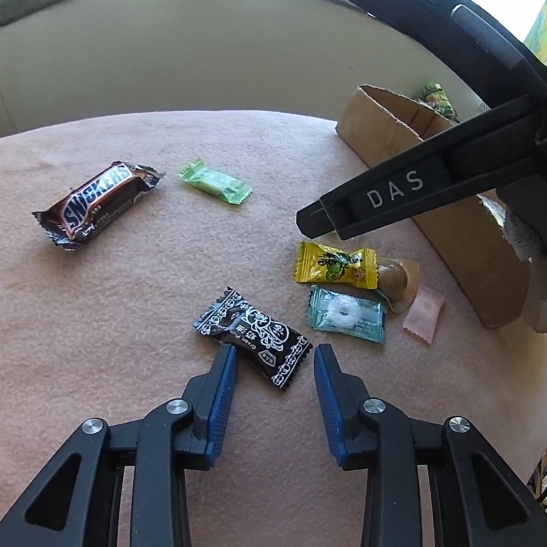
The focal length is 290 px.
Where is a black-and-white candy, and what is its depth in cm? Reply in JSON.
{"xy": [251, 332], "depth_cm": 12.6}
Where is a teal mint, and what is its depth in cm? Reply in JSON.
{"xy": [347, 314], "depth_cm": 14.8}
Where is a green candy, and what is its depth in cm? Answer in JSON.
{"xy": [216, 186], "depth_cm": 17.8}
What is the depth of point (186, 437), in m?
0.069
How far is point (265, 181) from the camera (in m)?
0.203
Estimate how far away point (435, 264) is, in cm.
20.3
